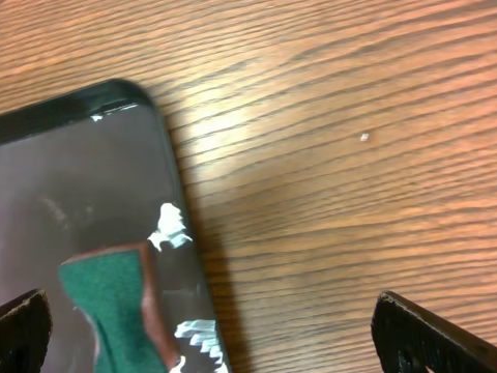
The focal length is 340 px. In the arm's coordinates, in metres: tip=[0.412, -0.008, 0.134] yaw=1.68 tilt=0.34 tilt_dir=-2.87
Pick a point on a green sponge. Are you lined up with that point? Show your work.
Green sponge: at (101, 278)
Going straight down, the gripper lands at: (223, 216)
Gap right in the image ≈ -0.076 m
Gap up in the image ≈ -0.036 m
Image right, in the arm's axes = (cos(yaw), sin(yaw)) = (cos(1.68), sin(1.68)) = (-0.109, 0.994)
Image up, in the arm's axes = (-sin(yaw), cos(yaw)) = (-0.994, -0.109)
Move = gap right × image right + gap up × image up = -0.076 × (-0.109, 0.994) + (-0.036) × (-0.994, -0.109) = (0.044, -0.072) m
Target = tip + move = (0.412, -0.008) + (0.044, -0.072) = (0.456, -0.080) m
Length of the move = √(0.044² + (-0.072)²) = 0.084 m
Lined up (within 0.02 m)? 0.084 ≥ 0.02, so no
